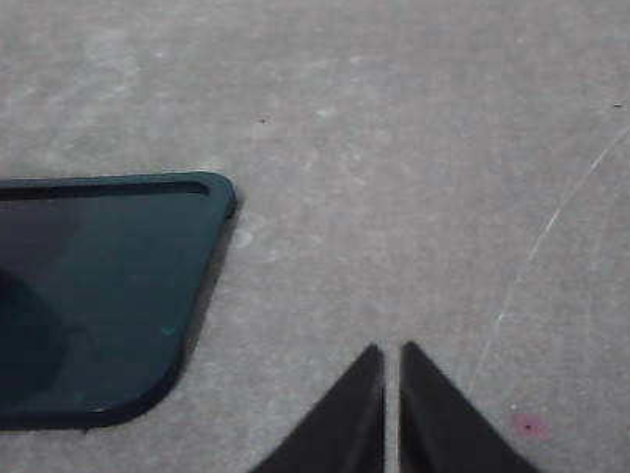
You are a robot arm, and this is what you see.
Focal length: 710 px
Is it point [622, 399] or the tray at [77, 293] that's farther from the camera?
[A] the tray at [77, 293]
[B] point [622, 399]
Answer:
[A]
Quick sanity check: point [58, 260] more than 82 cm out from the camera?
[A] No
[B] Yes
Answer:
[A]
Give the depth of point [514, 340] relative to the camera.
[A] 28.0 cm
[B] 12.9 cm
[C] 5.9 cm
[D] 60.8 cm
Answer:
[A]
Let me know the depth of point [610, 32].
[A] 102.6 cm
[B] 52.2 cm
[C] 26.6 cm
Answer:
[B]
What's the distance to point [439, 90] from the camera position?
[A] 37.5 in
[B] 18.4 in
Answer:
[B]
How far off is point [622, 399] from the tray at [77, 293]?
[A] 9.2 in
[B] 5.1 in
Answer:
[A]
